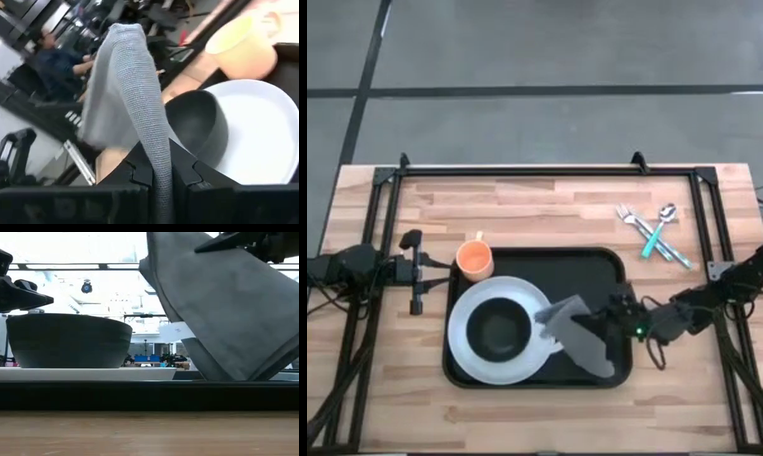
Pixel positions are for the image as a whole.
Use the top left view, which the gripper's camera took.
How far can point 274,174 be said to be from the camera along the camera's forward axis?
227mm

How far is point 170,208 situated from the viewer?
0.075m

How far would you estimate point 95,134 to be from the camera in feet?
0.519

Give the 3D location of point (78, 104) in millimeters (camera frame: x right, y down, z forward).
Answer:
(-215, -24, 599)

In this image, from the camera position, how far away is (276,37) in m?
0.403

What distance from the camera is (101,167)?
0.572 m

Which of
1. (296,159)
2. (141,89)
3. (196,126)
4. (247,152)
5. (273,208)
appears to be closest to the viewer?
(273,208)

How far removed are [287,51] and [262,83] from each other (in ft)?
0.267

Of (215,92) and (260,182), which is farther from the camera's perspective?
(215,92)

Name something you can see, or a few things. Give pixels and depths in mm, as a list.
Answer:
- folded grey napkin (157, 156): 77 mm

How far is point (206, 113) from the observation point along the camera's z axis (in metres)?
0.322

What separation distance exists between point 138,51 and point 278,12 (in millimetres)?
503

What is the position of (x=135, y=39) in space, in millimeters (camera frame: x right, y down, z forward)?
(-6, -32, 89)

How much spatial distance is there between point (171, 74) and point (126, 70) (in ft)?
1.757

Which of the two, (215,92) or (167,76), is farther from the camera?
(167,76)

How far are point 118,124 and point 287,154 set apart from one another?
0.198 m

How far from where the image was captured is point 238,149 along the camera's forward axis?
0.287m

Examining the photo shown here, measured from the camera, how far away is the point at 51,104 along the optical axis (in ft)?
1.847
